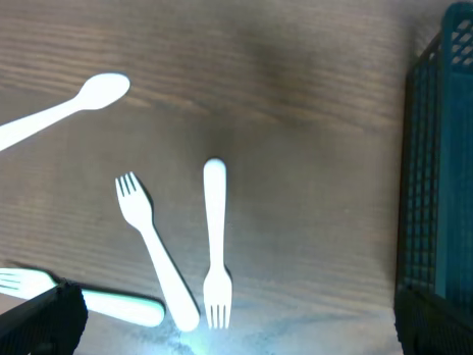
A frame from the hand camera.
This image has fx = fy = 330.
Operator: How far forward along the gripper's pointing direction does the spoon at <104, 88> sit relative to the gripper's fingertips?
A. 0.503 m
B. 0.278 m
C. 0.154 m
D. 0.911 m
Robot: B
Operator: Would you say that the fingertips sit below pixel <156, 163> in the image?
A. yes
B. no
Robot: A
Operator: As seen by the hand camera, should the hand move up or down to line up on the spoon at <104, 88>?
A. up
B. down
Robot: A
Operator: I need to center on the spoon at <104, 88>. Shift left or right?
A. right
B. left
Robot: B
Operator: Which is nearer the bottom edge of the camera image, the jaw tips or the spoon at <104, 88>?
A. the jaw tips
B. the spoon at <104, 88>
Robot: A
